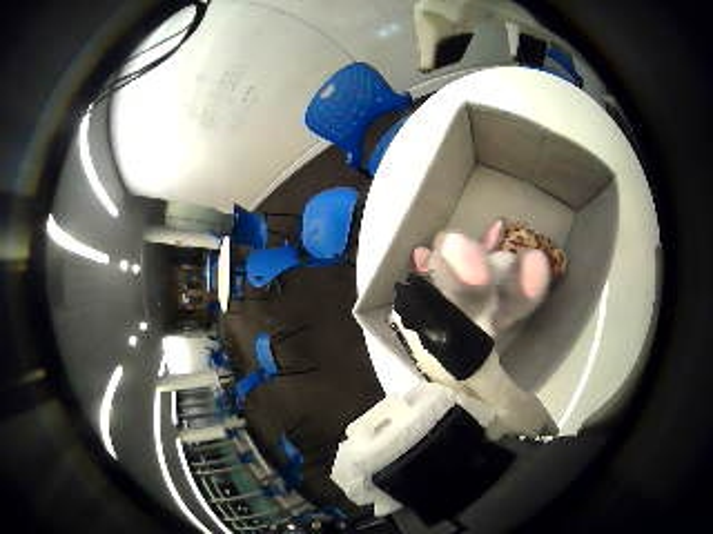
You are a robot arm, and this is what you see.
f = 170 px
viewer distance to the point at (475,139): 7.3 in
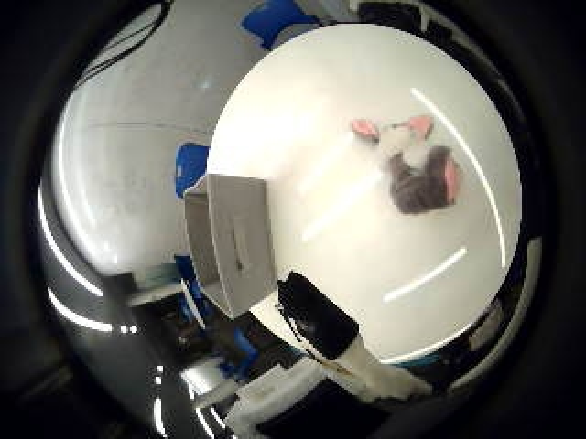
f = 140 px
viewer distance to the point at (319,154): 10.4 in
